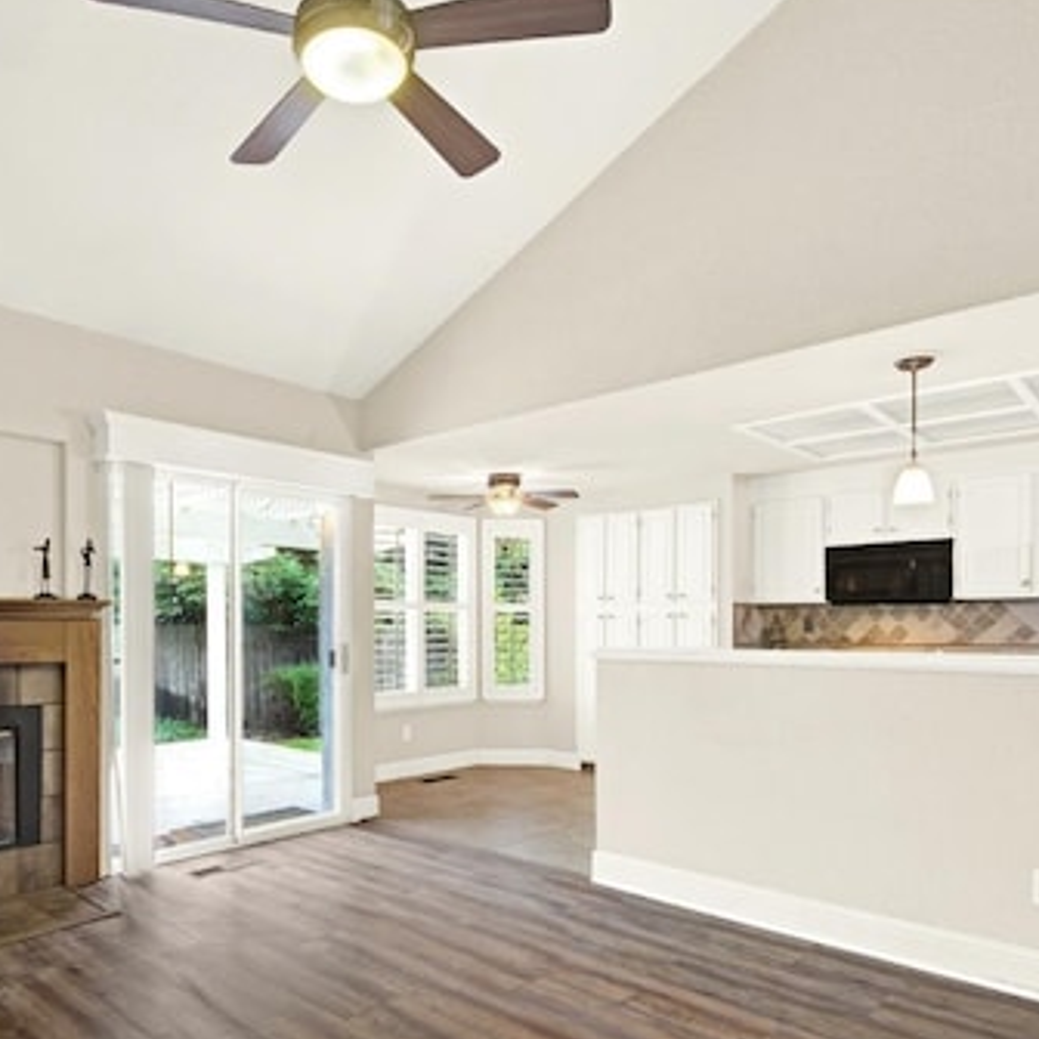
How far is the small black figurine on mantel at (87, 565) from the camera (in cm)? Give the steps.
Endpoints: (89, 537), (86, 601)
Physical size ≈ 34.3 cm
Apparent size = √((89 − 86)² + (601 − 537)²) = 64 px
Focal length ≈ 830 px
Depth = focal length × physical size ÷ apparent size = 830 × 34.3 ÷ 64 = 444.8 cm
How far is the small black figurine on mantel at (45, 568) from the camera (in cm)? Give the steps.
Endpoints: (45, 538), (45, 600)
Physical size ≈ 32.5 cm
Apparent size = 600 − 538 = 62 px
Depth = focal length × physical size ÷ apparent size = 830 × 32.5 ÷ 62 = 435.1 cm
